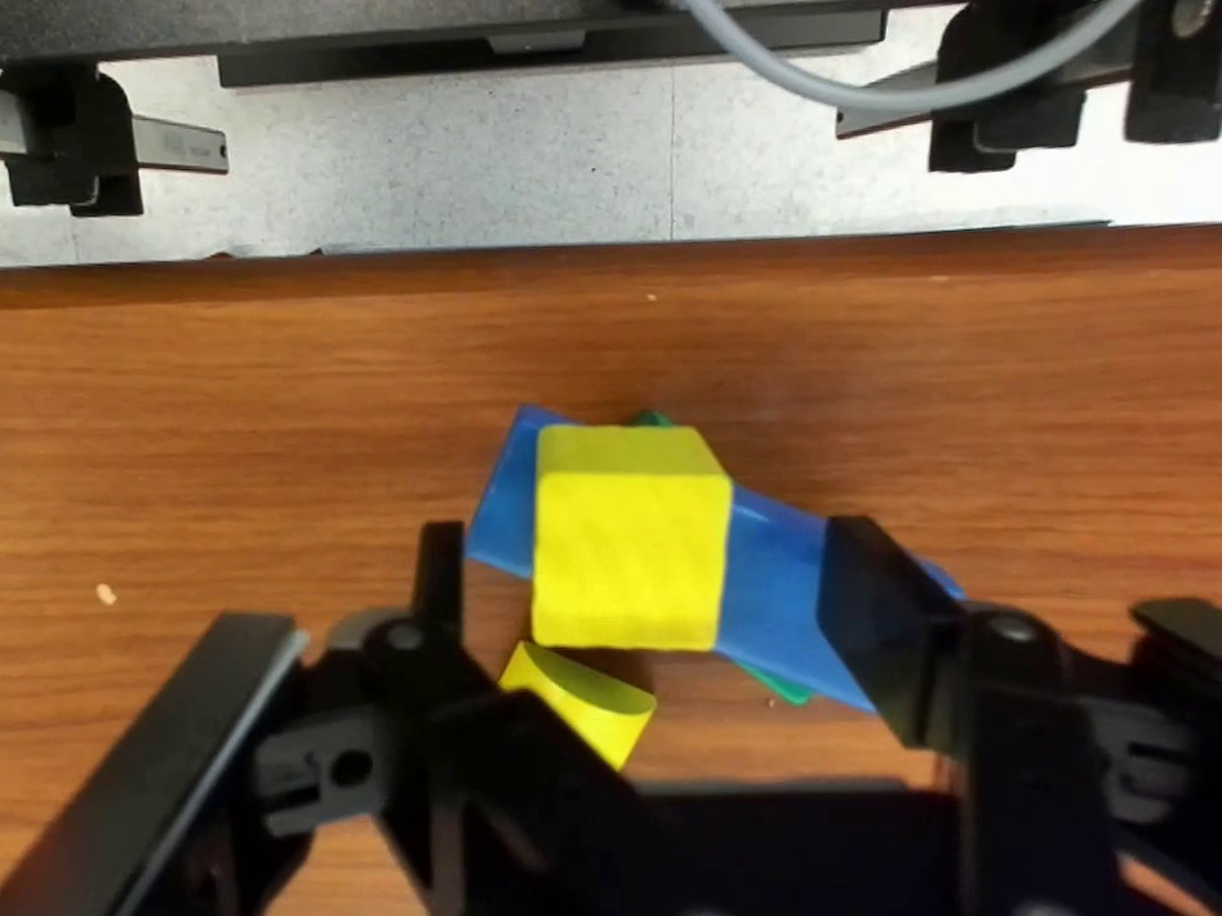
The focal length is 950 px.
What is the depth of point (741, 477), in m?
0.210
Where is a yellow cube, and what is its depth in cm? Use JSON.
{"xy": [631, 479], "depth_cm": 15.2}
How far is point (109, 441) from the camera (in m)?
0.222
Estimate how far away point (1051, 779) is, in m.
0.090
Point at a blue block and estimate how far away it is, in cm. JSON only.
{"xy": [774, 640], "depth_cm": 17.3}
